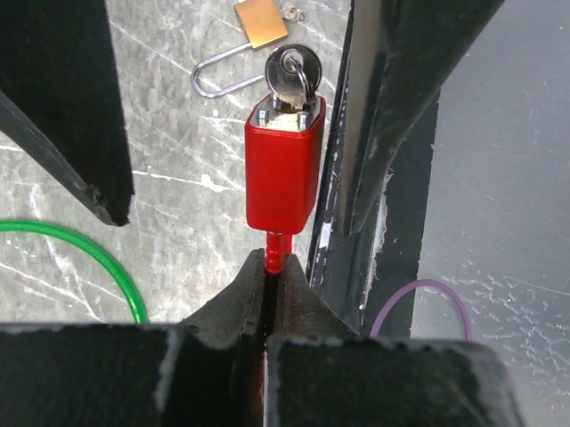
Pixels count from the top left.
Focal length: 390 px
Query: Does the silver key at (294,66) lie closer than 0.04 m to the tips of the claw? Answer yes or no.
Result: No
